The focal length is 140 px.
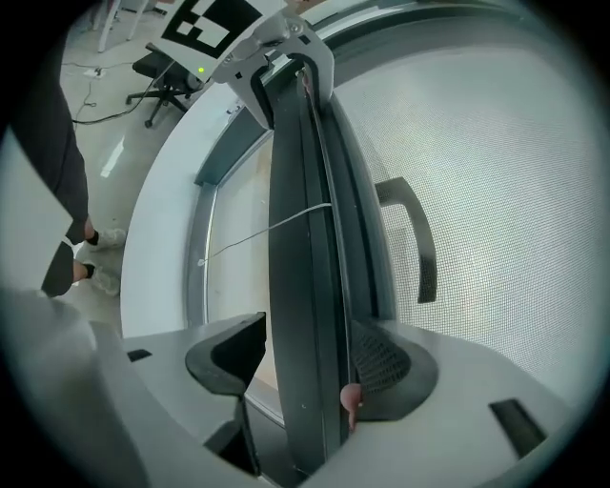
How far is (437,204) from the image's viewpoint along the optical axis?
13.0 cm

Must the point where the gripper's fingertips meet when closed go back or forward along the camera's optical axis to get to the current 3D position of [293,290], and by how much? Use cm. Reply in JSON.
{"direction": "forward", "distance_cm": 3.4}

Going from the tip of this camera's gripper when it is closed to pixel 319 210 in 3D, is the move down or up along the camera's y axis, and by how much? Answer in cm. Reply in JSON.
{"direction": "up", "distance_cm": 8.5}

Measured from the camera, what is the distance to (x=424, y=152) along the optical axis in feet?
0.47

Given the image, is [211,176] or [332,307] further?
[211,176]

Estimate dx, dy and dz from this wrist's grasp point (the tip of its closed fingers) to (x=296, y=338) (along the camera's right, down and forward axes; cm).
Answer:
(-0.4, 4.4, 2.6)

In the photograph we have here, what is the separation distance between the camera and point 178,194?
51.0 centimetres

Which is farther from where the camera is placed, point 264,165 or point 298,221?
point 264,165

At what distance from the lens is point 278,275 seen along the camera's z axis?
15.3cm

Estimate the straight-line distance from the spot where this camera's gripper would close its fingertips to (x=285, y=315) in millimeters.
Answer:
45

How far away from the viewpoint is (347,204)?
0.13 m

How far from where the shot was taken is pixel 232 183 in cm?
54.5

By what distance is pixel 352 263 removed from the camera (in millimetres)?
117

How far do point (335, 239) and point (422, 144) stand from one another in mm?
191

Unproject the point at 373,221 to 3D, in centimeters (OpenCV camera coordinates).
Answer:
(5.5, -1.9, 11.4)

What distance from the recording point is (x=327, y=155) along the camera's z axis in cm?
14.2

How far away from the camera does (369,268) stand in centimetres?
11.1

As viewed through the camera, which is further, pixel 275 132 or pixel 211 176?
pixel 211 176

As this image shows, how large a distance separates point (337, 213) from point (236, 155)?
0.60 metres

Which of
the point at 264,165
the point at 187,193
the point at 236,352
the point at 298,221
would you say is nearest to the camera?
the point at 236,352

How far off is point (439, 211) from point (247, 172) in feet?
1.86

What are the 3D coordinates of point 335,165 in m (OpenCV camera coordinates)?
(0.029, -0.082, 0.137)

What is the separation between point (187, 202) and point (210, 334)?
2.406ft

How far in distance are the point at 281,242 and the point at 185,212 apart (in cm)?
66.0

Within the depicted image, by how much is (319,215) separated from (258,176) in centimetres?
39.2

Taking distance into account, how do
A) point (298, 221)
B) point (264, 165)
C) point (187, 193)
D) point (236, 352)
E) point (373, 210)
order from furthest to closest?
point (187, 193)
point (264, 165)
point (298, 221)
point (373, 210)
point (236, 352)

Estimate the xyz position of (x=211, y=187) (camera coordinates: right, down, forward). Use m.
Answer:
(-0.478, -0.283, 0.609)
